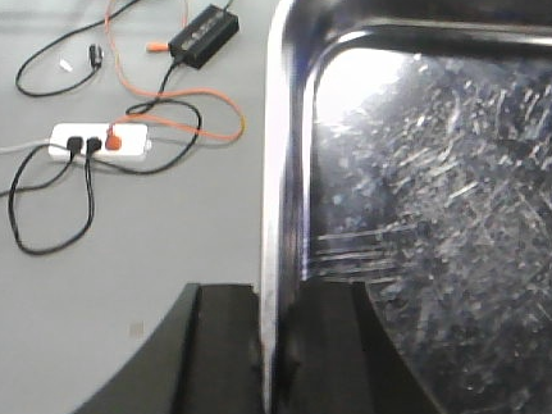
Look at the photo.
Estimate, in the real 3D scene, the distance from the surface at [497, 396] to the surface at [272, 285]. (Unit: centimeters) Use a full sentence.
The segment joining the surface at [497, 396] and the surface at [272, 285] has a length of 7.7cm.

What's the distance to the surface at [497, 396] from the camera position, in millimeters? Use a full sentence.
The camera is separated from the surface at [497, 396] by 161mm.

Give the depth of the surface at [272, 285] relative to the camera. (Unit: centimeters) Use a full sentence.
From the lens, the surface at [272, 285] is about 11.6cm away.

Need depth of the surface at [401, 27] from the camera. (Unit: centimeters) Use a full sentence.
The surface at [401, 27] has a depth from the camera of 18.2cm.

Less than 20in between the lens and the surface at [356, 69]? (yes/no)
Yes

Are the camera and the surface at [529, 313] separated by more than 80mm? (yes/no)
Yes

